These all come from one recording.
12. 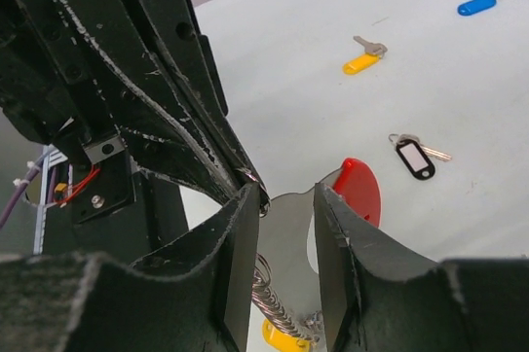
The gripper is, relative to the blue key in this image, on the left.
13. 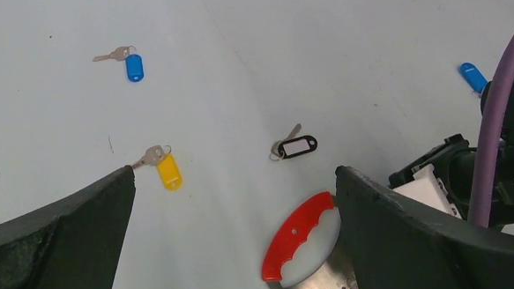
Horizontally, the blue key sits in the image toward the right.
